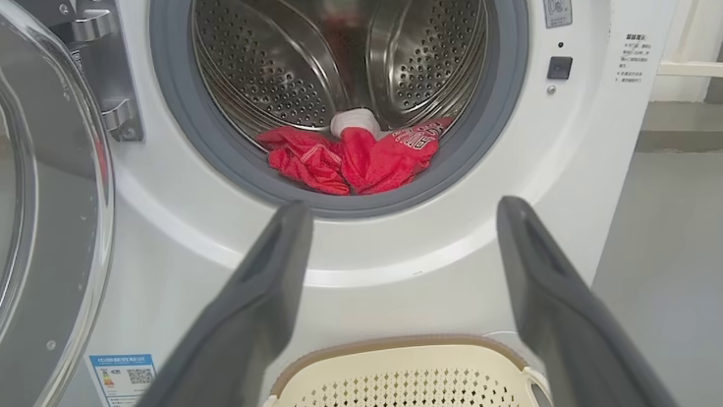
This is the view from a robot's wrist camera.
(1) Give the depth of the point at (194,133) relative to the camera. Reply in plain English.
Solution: 434mm or so.
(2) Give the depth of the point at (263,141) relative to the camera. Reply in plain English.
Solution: 530mm or so.
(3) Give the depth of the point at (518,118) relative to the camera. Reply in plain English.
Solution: 451mm or so.
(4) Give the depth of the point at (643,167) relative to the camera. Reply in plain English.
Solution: 1182mm or so.
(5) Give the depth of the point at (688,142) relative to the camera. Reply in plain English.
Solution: 1272mm or so.
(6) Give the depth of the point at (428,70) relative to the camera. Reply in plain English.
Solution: 759mm or so.
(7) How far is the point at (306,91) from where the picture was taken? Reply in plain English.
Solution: It's about 782mm away.
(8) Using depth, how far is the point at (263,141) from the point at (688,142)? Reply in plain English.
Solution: My estimate is 1279mm.
